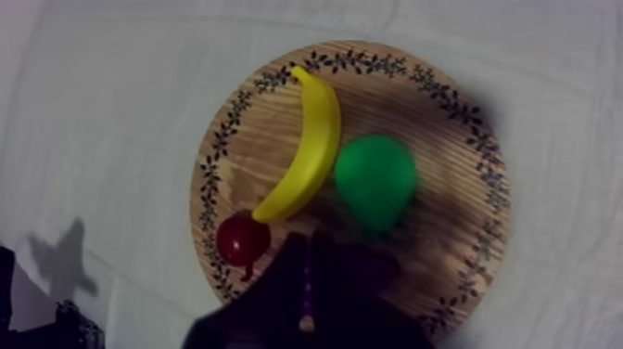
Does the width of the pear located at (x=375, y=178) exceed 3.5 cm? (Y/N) Y
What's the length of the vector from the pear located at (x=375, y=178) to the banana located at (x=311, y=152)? 6.6 cm
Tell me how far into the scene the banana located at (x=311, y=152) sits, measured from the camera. 30.2 cm
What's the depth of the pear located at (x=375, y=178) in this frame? 26.2 cm
